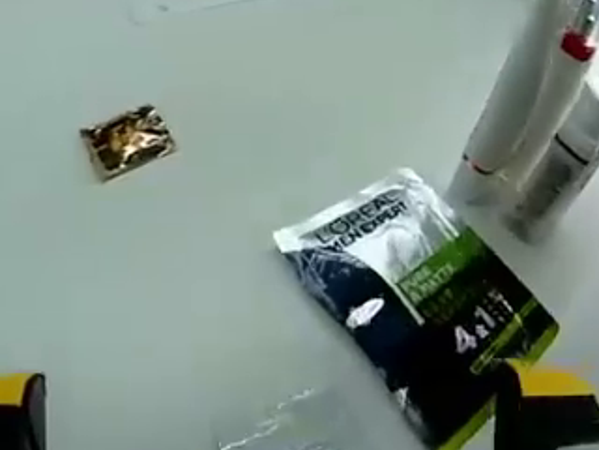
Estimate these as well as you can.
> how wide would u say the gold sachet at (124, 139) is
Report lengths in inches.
2.5 in
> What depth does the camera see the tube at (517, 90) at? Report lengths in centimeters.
18.2 cm
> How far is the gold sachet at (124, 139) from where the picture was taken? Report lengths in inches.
11.4 in
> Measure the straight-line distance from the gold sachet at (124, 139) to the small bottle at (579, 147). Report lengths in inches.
12.2 in
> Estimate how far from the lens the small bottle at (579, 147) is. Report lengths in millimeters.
169 mm
